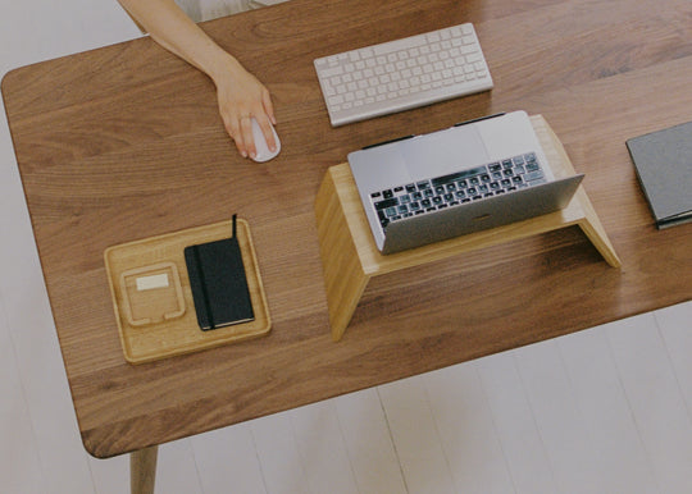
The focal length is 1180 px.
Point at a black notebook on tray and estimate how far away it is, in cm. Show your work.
Pixel: (219, 283)
Edge pixels: (212, 242), (226, 325)
Apparent span = sqrt((226 - 212)**2 + (325 - 242)**2) = 84 px
Actual span ~ 13.2 cm
Depth = focal length * actual span / apparent span = 1180 * 13.2 / 84 = 185.4 cm
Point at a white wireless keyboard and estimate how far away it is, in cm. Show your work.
Pixel: (403, 74)
Edge pixels: (322, 92), (483, 56)
Apparent span = sqrt((483 - 322)**2 + (92 - 56)**2) = 165 px
Actual span ~ 27.2 cm
Depth = focal length * actual span / apparent span = 1180 * 27.2 / 165 = 194.5 cm
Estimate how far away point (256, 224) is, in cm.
189.8
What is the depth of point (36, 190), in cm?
191.2
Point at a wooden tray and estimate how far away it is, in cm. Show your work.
Pixel: (172, 294)
Edge pixels: (113, 303), (260, 280)
Apparent span = sqrt((260 - 113)**2 + (303 - 280)**2) = 149 px
Actual span ~ 23.2 cm
Depth = focal length * actual span / apparent span = 1180 * 23.2 / 149 = 183.7 cm
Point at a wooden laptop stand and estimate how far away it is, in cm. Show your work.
Pixel: (364, 254)
Edge pixels: (321, 254), (590, 202)
Apparent span = sqrt((590 - 321)**2 + (254 - 202)**2) = 274 px
Actual span ~ 41.4 cm
Depth = focal length * actual span / apparent span = 1180 * 41.4 / 274 = 178.3 cm
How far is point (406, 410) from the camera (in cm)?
254.3
